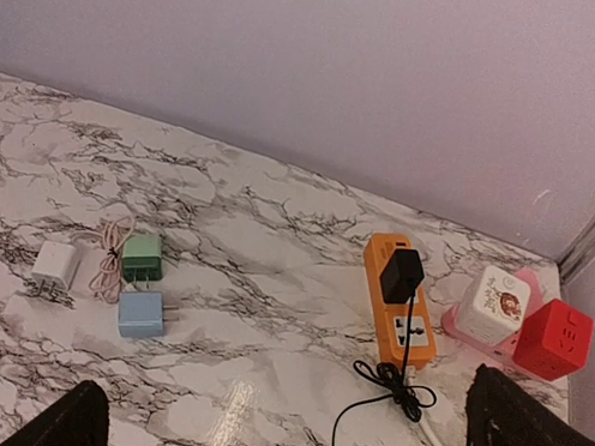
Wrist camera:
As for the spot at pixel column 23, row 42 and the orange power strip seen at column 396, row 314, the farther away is the spot at pixel column 23, row 42.
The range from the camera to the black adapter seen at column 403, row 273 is 384 mm.
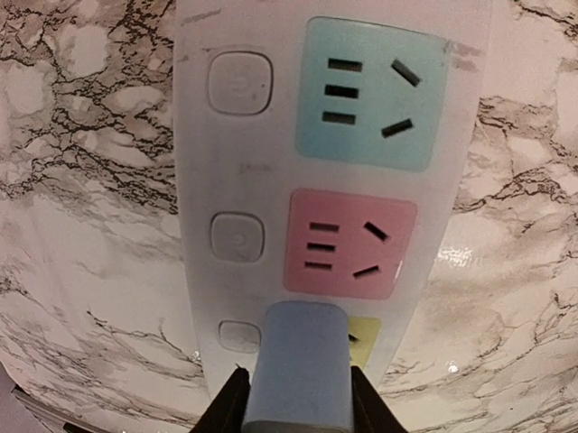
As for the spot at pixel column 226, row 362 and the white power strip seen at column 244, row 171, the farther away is the spot at pixel column 226, row 362.
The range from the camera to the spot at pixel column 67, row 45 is 86 mm.
